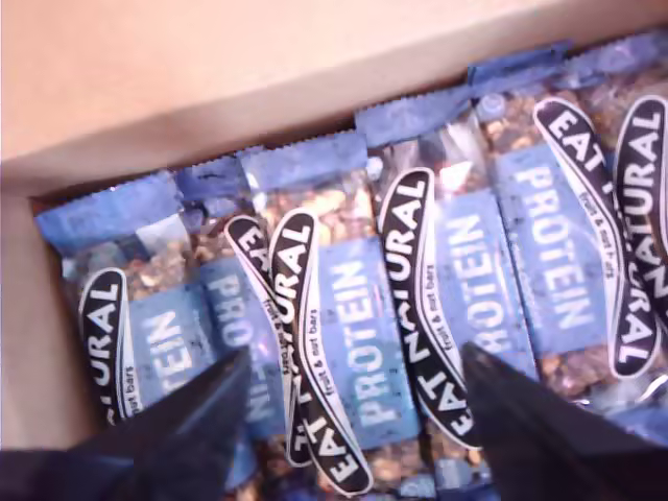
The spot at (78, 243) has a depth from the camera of 16.1 cm.
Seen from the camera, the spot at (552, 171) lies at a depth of 15.2 cm.
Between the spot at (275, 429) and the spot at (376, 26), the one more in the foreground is the spot at (376, 26).
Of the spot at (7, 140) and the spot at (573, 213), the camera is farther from the spot at (573, 213).
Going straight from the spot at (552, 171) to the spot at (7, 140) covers 15.9 cm.
